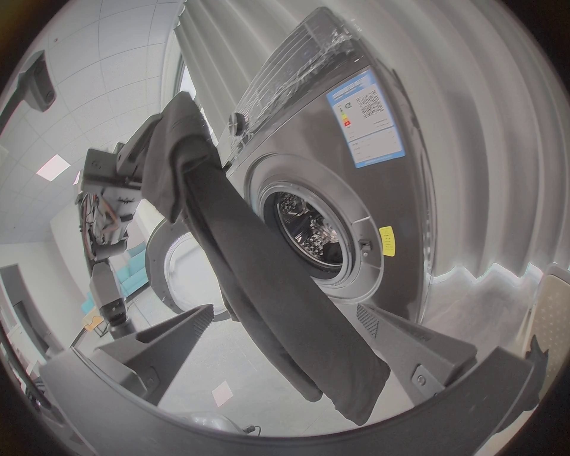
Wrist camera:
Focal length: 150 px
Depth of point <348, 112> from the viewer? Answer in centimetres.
Depth: 15.8 cm.

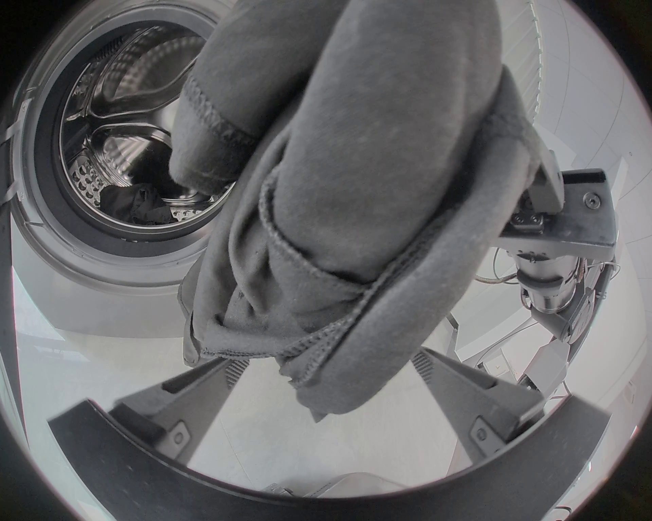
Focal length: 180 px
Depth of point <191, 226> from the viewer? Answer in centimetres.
Depth: 24.8 cm.

